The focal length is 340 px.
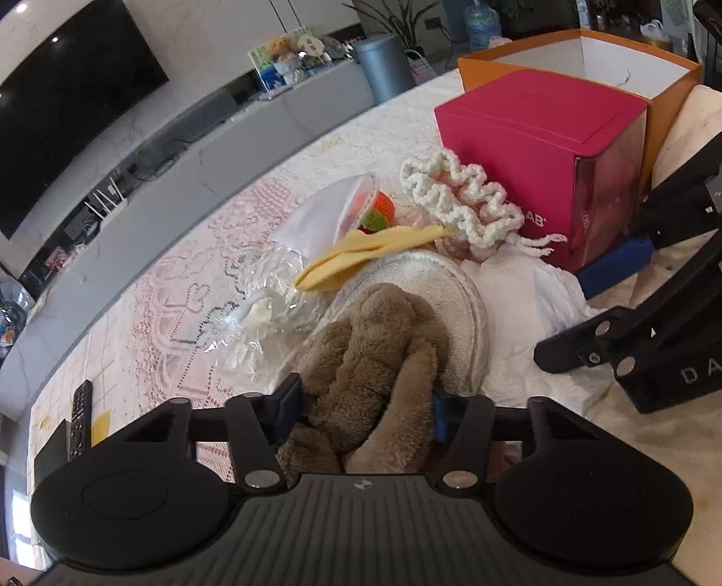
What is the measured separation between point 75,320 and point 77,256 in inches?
14.16

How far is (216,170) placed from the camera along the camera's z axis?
141.3 cm

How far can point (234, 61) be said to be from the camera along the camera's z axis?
1318 millimetres

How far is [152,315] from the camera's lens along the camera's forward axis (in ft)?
1.137

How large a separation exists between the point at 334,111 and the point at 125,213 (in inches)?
45.74

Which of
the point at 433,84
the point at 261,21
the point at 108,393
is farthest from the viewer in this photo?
the point at 261,21

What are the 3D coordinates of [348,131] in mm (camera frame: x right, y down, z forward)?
(-20, -253, 460)

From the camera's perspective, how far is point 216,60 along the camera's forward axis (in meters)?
1.262

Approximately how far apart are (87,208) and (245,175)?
35.48 inches

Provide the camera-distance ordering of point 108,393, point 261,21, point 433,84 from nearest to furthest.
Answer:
point 108,393
point 433,84
point 261,21

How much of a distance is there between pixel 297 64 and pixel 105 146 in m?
1.068

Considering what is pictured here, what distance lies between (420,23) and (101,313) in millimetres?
2596

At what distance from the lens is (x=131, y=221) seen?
1297 millimetres

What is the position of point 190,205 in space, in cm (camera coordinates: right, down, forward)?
(-82.7, -46.1, 143.2)

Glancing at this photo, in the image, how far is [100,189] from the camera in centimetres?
126.0

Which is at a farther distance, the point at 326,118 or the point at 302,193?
the point at 326,118

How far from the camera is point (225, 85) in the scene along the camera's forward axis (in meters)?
1.392

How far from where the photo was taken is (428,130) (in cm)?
37.7

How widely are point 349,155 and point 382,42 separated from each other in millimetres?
1337

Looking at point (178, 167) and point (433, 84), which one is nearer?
point (433, 84)

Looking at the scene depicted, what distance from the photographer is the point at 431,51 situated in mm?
1808

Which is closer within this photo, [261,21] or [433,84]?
[433,84]

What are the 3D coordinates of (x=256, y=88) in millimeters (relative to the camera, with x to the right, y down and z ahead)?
(-568, -1146, 1491)
